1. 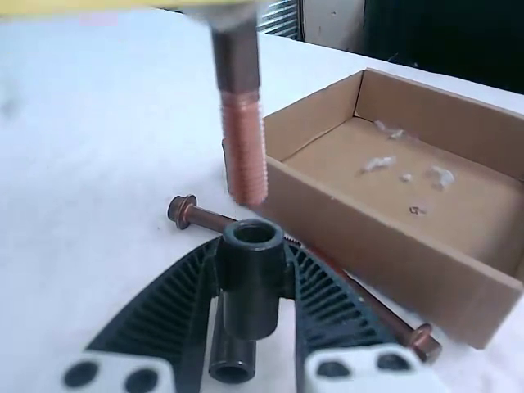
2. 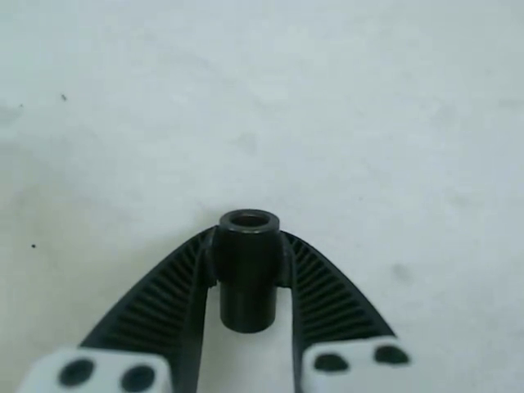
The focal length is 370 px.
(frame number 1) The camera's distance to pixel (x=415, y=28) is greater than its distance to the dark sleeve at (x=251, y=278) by 426 mm.
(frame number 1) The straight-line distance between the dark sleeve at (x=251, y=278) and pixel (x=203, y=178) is 166 mm.
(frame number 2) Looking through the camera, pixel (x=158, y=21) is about 130 mm away.
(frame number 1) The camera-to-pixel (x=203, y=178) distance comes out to 270 mm.
